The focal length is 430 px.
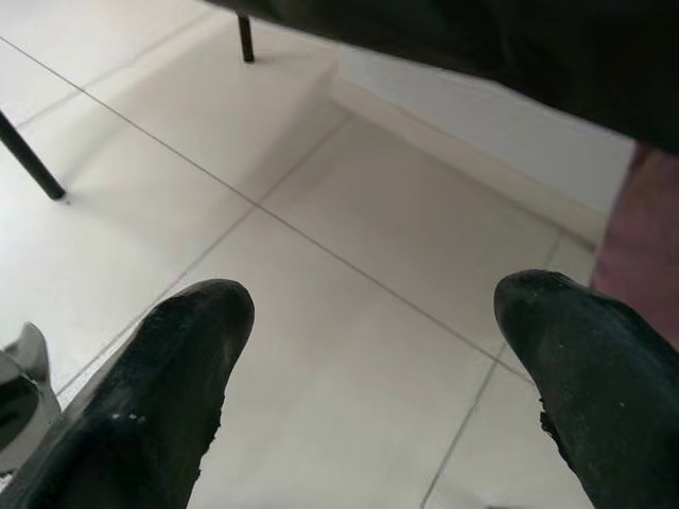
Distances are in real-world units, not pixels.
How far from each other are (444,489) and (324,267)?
1.384 feet

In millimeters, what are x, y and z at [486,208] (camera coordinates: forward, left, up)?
(942, -323, 91)

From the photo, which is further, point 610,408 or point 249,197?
point 249,197

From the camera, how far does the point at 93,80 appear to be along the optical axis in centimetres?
108.2

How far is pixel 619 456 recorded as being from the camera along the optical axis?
0.065 meters

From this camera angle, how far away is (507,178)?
88.9 centimetres

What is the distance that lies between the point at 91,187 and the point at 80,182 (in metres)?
0.029

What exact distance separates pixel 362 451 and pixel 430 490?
0.370 feet

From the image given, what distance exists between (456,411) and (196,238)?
0.571m

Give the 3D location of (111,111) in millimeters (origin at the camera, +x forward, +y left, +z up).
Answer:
(1027, 544, 331)

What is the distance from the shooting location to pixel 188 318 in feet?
0.239

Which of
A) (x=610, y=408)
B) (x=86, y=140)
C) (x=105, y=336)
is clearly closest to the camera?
(x=610, y=408)

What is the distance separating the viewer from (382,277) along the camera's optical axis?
2.738ft

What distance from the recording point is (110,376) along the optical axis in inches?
2.38

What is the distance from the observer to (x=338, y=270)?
83.6 centimetres

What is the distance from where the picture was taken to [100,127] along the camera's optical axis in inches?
38.58

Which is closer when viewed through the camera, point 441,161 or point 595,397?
point 595,397

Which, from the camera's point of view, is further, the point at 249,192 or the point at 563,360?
the point at 249,192

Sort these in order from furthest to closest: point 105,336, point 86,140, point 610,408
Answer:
point 86,140 → point 105,336 → point 610,408

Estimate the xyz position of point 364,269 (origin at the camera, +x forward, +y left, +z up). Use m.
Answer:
(0.840, -0.049, -0.039)

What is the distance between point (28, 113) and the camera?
3.211 feet

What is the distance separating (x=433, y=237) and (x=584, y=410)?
831 mm

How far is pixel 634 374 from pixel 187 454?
68mm
